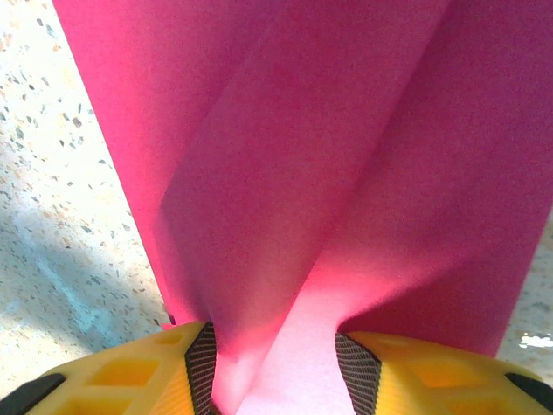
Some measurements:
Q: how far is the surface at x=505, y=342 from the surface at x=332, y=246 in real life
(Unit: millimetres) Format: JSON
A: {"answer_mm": 40}
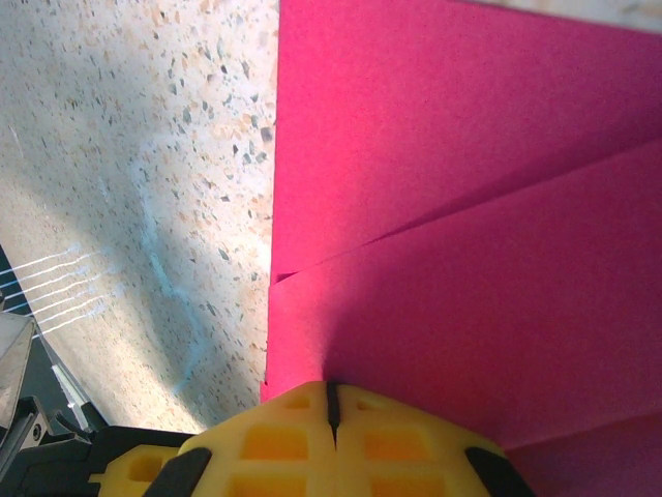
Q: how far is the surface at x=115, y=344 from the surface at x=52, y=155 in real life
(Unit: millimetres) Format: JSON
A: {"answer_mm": 117}
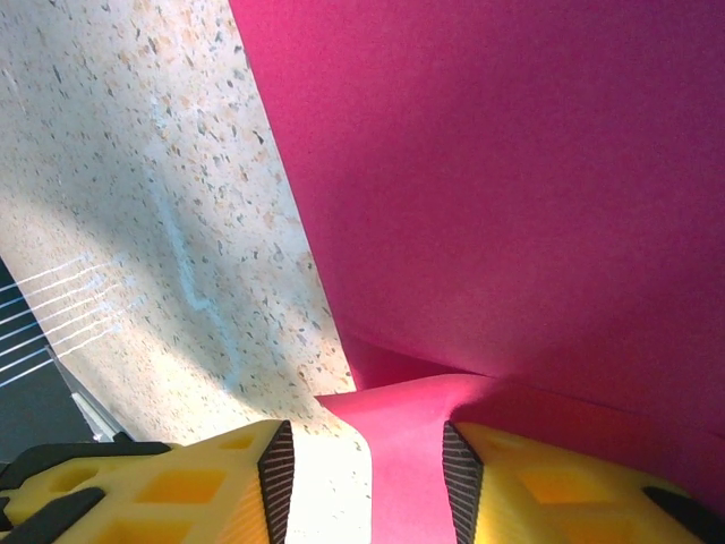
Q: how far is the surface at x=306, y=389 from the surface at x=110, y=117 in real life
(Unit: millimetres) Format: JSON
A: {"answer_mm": 103}
